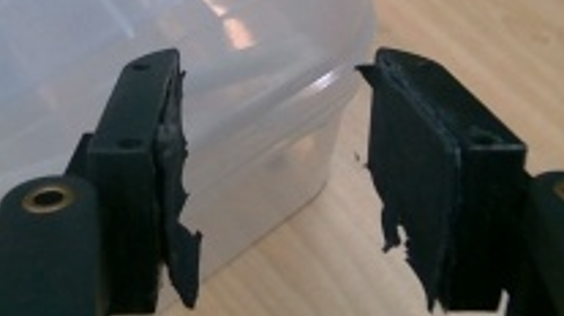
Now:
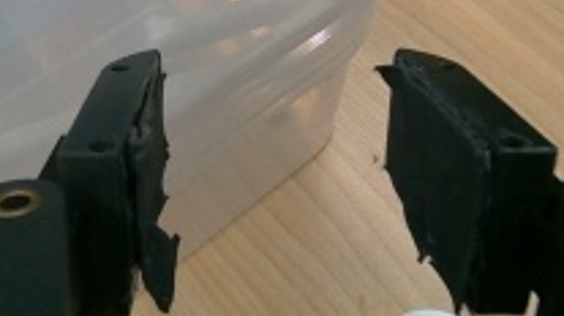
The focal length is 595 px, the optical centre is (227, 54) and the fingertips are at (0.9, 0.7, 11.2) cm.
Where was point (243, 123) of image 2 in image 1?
[241, 166]
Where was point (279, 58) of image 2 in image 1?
[276, 104]
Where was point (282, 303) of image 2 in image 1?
out of view
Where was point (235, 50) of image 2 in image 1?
[235, 97]
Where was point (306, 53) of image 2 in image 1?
[303, 100]
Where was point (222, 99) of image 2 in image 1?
[221, 141]
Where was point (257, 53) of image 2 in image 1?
[255, 99]
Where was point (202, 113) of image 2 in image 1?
[203, 153]
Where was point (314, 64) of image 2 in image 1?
[311, 110]
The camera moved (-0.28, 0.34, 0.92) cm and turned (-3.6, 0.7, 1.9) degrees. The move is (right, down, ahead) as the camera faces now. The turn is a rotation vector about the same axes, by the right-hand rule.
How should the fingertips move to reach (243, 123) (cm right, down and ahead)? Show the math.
Match in image 1: (241, 166)
Lens distortion: small
With the camera's turn undone = (241, 166) rotated by (3.6, -0.7, -1.9) degrees = (237, 127)
Disparity in x = 237 − 243 = -6 px, too small to triangulate
Depth ≈ 18.3 cm
Right of the camera = (x − centre x) × depth ÷ focal length = (243 − 227) × 18.3 ÷ 595 = 0.5 cm
Down from the camera = (y − centre y) × depth ÷ focal length = (123 − 54) × 18.3 ÷ 595 = 2.1 cm
Offset = (right, down, depth) − fingertips = (0.5, 2.1, 18.3) − (0.9, 0.7, 11.2) = (-0.4, 1.4, 7.1) cm
Is that point where the fingertips would close? no
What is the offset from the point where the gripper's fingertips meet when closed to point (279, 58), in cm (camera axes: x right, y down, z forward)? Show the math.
Match in image 1: (276, 104)
Lens distortion: small
With the camera's turn undone = (276, 104) rotated by (3.6, -0.7, -1.9) degrees = (270, 65)
Disparity in x = 270 − 279 = -9 px, too small to triangulate
Depth ≈ 18.2 cm
Right of the camera = (x − centre x) × depth ÷ focal length = (279 − 227) × 18.2 ÷ 595 = 1.6 cm
Down from the camera = (y − centre y) × depth ÷ focal length = (58 − 54) × 18.2 ÷ 595 = 0.1 cm
Offset = (right, down, depth) − fingertips = (1.6, 0.1, 18.2) − (0.9, 0.7, 11.2) = (0.7, -0.6, 7.0) cm
Is that point where the fingertips would close? no
